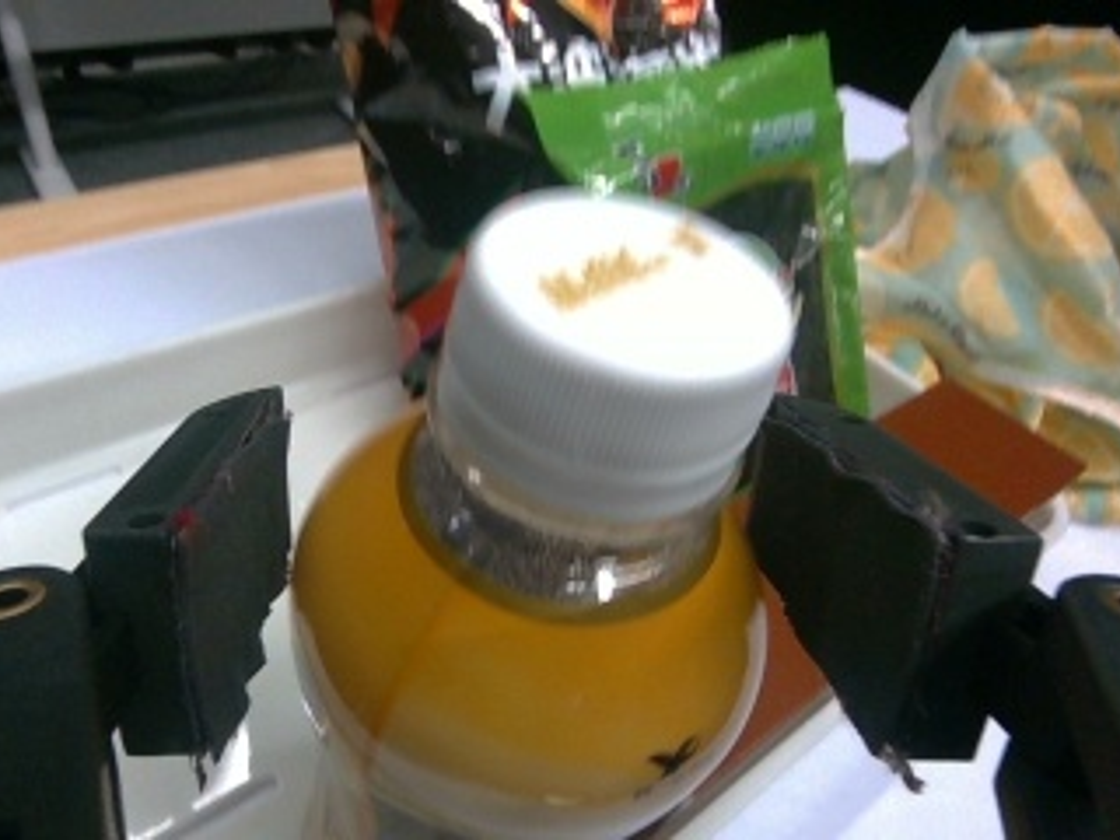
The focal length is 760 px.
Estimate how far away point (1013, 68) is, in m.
0.381
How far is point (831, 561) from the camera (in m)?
0.080
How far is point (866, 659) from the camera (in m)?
0.075
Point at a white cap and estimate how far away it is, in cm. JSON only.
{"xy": [617, 327], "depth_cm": 6.2}
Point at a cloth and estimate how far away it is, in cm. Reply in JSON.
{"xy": [1027, 215], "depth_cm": 29.7}
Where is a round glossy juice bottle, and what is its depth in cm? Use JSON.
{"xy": [530, 617], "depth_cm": 7.6}
